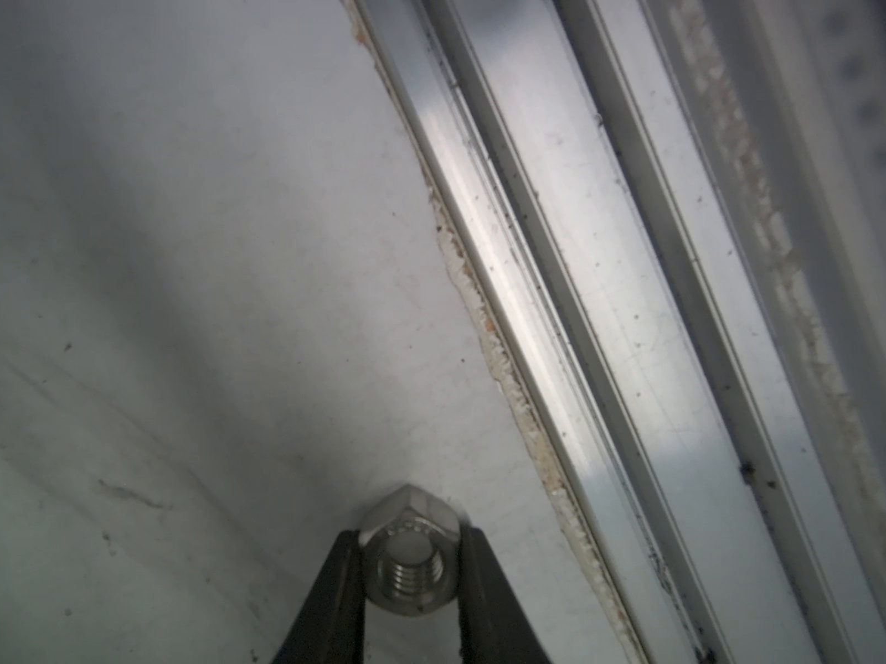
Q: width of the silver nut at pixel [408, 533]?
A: 2 cm.
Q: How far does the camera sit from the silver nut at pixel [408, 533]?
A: 9 cm.
